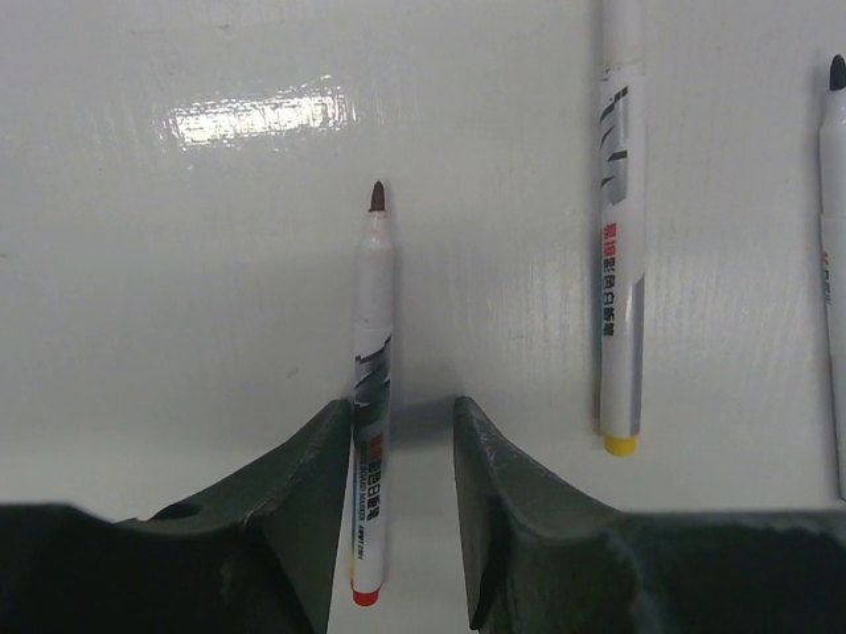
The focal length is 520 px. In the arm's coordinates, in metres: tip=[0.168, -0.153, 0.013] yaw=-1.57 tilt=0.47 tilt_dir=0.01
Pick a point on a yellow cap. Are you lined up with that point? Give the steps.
Yellow cap: at (621, 448)
Where the gripper would land: (401, 407)
Gap right in the picture ~ 0.063 m
Gap up in the picture ~ -0.009 m
Picture right, in the arm's axes = (cos(yaw), sin(yaw)) = (cos(-1.57), sin(-1.57)) = (0.001, -1.000)
Picture up, in the arm's axes = (-sin(yaw), cos(yaw)) = (1.000, 0.001)
Move = gap right * picture right + gap up * picture up = 0.063 * (0.001, -1.000) + (-0.009) * (1.000, 0.001) = (-0.009, -0.063) m
Target = tip + move = (0.168, -0.153) + (-0.009, -0.063) = (0.159, -0.216) m
Distance to move = sqrt((-0.009)**2 + (-0.063)**2) = 0.064 m
Lined up (within 0.02 m)? 0.064 >= 0.02, so no
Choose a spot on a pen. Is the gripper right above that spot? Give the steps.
Pen: at (624, 69)
Where the gripper would land: (401, 407)
Gap right in the picture ~ 0.051 m
Gap up in the picture ~ 0.088 m
Picture right, in the arm's axes = (cos(yaw), sin(yaw)) = (cos(-1.57), sin(-1.57)) = (0.001, -1.000)
Picture up, in the arm's axes = (-sin(yaw), cos(yaw)) = (1.000, 0.001)
Move = gap right * picture right + gap up * picture up = 0.051 * (0.001, -1.000) + 0.088 * (1.000, 0.001) = (0.088, -0.051) m
Target = tip + move = (0.168, -0.153) + (0.088, -0.051) = (0.256, -0.204) m
Distance to move = sqrt(0.088**2 + (-0.051)**2) = 0.102 m
Lined up (within 0.02 m)? 0.102 >= 0.02, so no
